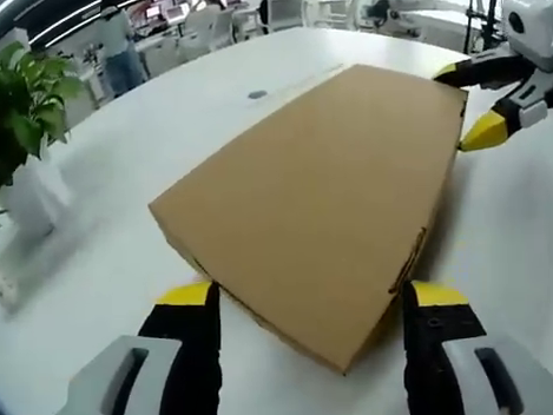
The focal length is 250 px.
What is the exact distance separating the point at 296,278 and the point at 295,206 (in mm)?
41

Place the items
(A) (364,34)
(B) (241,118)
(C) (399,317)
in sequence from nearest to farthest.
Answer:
(C) (399,317) → (B) (241,118) → (A) (364,34)

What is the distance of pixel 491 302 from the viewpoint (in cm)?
14.4

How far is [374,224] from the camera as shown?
12.0cm

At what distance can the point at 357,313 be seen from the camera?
9.5cm

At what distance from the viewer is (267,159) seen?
0.16 m

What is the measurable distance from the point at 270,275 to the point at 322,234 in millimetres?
33

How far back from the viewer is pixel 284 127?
7.27 inches

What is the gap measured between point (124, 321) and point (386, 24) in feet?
15.46

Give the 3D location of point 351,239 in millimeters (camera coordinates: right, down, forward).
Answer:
(36, 16, 117)

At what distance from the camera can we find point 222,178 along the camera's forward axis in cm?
15.7

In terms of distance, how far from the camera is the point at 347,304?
9.8 cm

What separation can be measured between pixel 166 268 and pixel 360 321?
0.664ft

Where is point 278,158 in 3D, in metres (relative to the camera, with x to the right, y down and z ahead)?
(0.001, -0.032, 0.161)

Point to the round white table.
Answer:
(98, 294)

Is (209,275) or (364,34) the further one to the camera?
(364,34)

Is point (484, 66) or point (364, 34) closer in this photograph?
point (484, 66)

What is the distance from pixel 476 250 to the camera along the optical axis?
0.18 meters
